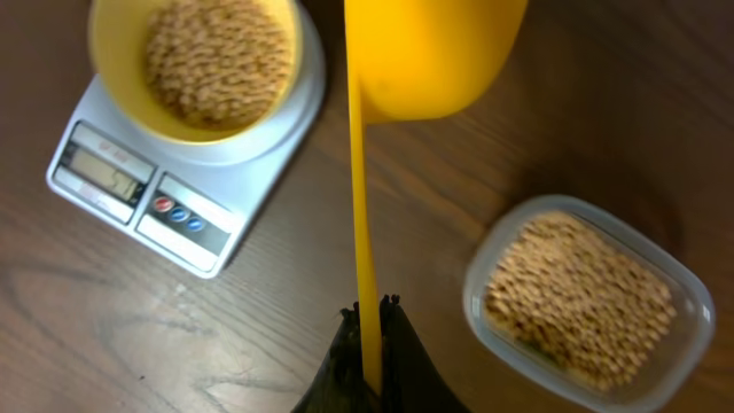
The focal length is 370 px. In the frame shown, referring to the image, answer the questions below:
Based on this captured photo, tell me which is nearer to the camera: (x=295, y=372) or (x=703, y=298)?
(x=703, y=298)

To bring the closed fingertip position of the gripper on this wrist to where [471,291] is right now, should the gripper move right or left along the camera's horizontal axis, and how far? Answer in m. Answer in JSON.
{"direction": "right", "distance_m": 0.072}

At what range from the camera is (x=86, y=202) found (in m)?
0.29

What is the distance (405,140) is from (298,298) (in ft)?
0.52

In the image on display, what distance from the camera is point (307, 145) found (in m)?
0.30

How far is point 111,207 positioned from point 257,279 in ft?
0.41

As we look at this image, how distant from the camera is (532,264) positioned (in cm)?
26.7

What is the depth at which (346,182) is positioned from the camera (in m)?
0.31

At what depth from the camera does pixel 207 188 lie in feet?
0.93

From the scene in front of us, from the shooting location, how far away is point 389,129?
304mm

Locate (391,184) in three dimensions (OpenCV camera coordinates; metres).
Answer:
(0.023, -0.017, 0.309)

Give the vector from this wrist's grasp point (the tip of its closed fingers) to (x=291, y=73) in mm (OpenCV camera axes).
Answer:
(-41, -111, 121)

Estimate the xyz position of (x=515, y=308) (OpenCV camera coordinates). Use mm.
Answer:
(113, 77, 276)

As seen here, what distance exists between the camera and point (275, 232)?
0.31 m

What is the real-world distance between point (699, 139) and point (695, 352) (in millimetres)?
180

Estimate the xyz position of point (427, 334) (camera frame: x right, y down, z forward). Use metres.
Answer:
(0.055, 0.112, 0.322)

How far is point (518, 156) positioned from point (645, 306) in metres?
0.14

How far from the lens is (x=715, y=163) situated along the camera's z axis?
1.038 feet

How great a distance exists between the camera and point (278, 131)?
26.7 centimetres

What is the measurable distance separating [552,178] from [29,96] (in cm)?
43.0

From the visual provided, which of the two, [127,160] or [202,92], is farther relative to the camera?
[127,160]

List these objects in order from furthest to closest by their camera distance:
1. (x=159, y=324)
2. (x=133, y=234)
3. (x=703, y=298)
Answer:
1. (x=159, y=324)
2. (x=133, y=234)
3. (x=703, y=298)

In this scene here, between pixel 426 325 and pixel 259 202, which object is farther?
pixel 426 325

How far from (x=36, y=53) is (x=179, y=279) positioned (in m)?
0.21

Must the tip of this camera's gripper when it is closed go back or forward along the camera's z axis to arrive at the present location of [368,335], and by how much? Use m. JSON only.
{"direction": "back", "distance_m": 0.020}

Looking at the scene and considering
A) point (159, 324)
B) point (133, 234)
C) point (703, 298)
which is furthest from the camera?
point (159, 324)

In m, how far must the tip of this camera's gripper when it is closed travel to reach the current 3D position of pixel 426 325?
0.24
